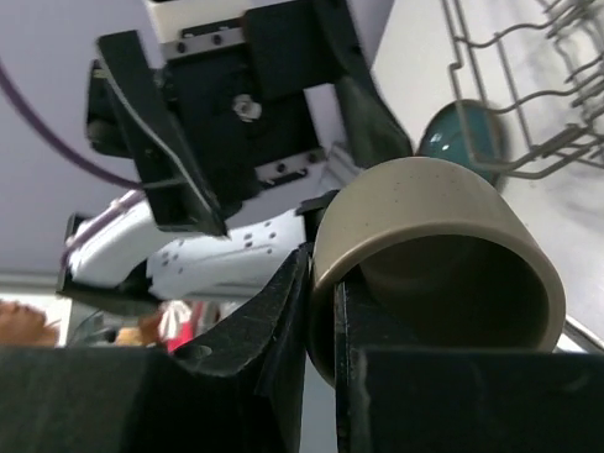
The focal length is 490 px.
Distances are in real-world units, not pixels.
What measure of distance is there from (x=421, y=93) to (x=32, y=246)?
67.5 cm

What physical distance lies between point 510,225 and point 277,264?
0.446m

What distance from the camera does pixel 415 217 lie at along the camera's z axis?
0.374ft

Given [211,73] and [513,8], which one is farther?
[513,8]

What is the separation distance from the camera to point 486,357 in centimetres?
3.3

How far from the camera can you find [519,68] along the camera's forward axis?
48.4 cm

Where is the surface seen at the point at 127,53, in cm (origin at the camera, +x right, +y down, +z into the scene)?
(-8.6, -8.6, 24.2)

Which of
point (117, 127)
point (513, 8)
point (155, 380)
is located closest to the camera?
point (155, 380)

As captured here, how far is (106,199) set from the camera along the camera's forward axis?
0.828 metres

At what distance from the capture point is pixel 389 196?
12.6 centimetres

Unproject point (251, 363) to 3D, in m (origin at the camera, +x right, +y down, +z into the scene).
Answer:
(-0.007, 0.018, 0.066)

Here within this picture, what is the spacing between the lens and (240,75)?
28.1 cm

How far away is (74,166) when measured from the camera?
2.588ft

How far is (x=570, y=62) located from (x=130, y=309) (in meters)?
0.529

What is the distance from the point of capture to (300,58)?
281mm

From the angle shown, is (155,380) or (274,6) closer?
(155,380)

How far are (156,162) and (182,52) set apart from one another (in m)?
0.064

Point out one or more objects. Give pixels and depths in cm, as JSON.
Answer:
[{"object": "grey mug", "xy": [430, 251], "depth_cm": 16.6}]
